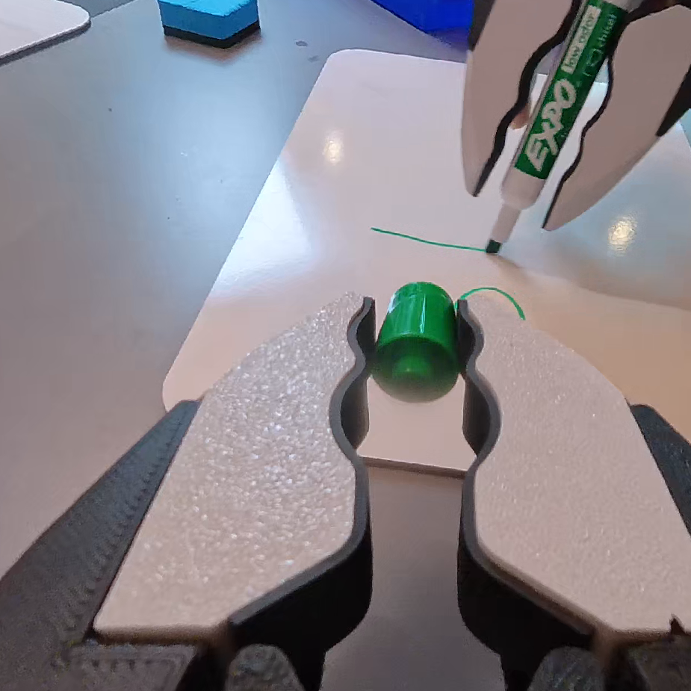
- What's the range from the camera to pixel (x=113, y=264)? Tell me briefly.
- Seen from the camera, pixel (x=113, y=264) lies at a depth of 257 millimeters.
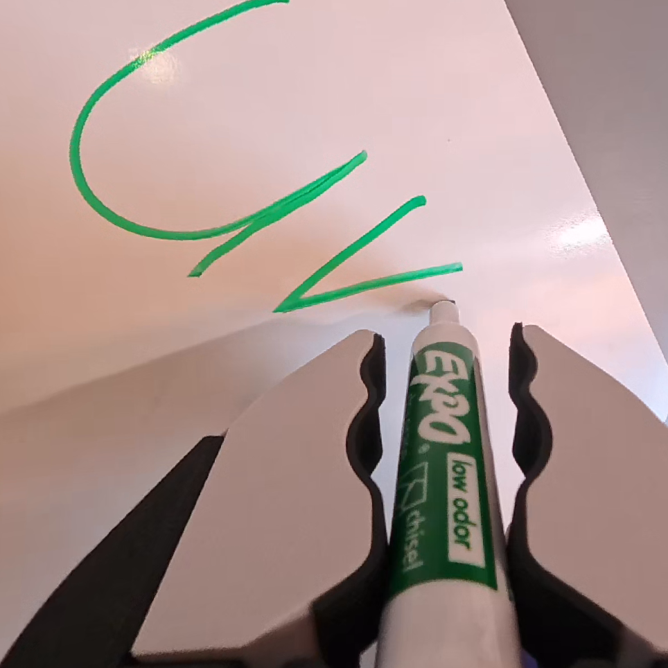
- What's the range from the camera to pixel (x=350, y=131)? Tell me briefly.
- Seen from the camera, pixel (x=350, y=131) lies at a depth of 154 millimeters.
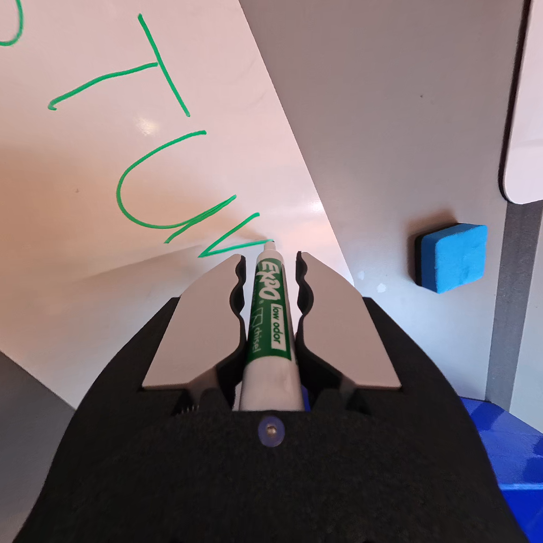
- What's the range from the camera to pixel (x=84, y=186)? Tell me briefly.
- Seen from the camera, pixel (x=84, y=186) lies at a depth of 131 millimeters.
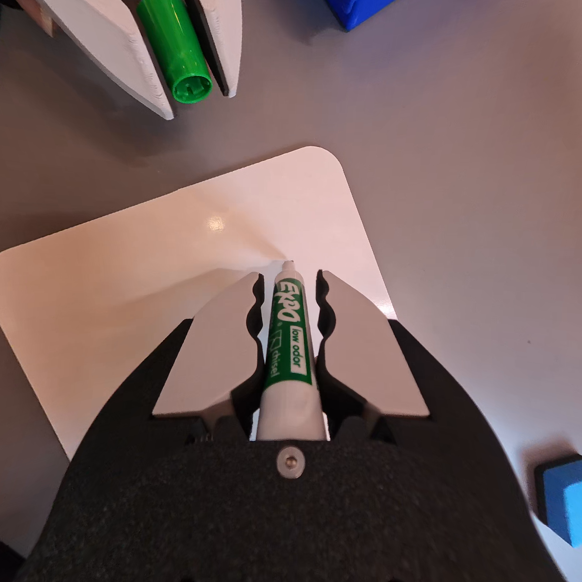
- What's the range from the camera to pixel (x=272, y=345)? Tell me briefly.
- Seen from the camera, pixel (x=272, y=345) lies at a depth of 85 millimeters.
